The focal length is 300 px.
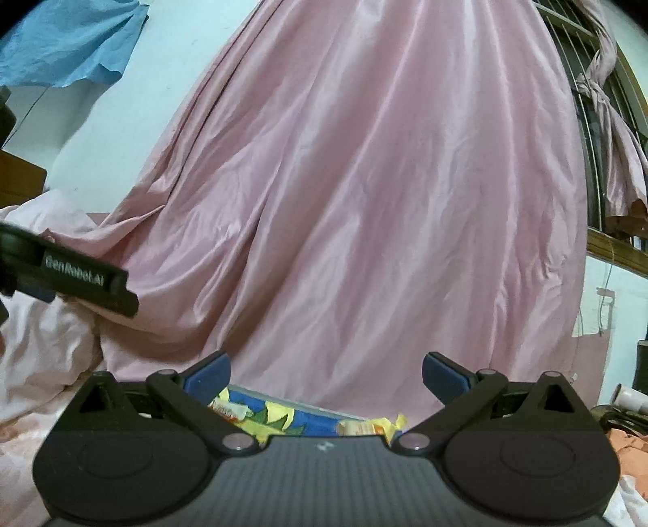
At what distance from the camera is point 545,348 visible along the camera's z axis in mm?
498

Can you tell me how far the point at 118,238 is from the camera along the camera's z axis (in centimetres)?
48.0

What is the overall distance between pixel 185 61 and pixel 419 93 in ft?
2.819

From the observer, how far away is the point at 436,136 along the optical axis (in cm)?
54.6

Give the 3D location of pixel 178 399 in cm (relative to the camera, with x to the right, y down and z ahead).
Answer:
(-4.0, 3.2, 7.0)

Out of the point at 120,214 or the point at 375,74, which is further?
the point at 375,74

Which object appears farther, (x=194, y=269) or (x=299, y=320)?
(x=299, y=320)

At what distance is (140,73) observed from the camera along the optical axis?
0.820 metres

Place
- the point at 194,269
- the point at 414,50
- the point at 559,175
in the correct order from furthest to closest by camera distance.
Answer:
the point at 414,50 → the point at 559,175 → the point at 194,269

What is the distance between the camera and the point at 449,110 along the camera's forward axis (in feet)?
1.781

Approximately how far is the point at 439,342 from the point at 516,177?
0.459 meters

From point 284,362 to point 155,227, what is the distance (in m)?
0.374

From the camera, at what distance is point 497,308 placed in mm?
605

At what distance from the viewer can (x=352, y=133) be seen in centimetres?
60.9

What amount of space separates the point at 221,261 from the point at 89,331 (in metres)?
0.272

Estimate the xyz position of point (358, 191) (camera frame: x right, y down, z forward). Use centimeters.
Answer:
(7.0, -20.2, 64.5)

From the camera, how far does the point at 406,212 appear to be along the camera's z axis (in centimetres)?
55.3

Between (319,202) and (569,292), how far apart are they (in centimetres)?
58.3

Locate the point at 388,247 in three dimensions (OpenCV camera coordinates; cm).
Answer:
(11.7, -6.7, 56.0)

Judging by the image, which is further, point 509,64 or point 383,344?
point 509,64

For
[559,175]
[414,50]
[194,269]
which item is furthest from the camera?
[414,50]

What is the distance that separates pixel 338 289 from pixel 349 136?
13.18 inches

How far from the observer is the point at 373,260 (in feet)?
1.881
